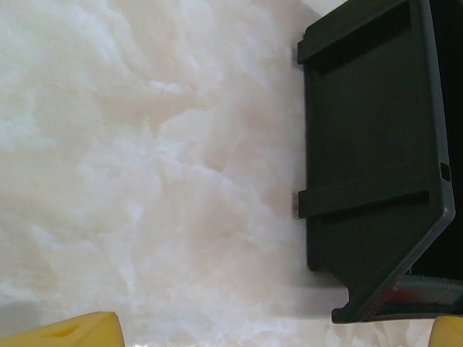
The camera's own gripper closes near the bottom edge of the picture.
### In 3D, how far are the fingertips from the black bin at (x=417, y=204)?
From the end effector fingertips to the black bin it is 0.088 m.

